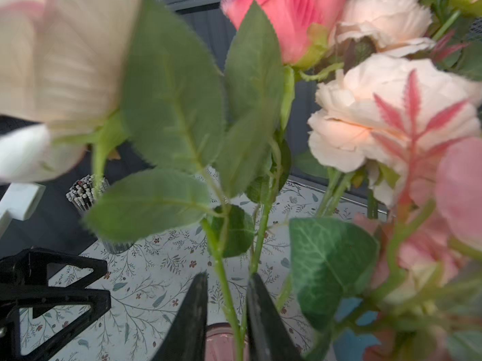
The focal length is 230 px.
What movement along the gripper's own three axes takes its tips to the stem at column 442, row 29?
right: 12.5 centimetres / up: 9.0 centimetres / forward: 9.1 centimetres

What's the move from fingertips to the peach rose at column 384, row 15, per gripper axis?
right: 8.5 centimetres / up: 9.7 centimetres / forward: 8.5 centimetres

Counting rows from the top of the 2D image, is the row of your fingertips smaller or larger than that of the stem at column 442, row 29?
larger

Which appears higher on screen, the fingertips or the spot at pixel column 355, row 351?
the fingertips

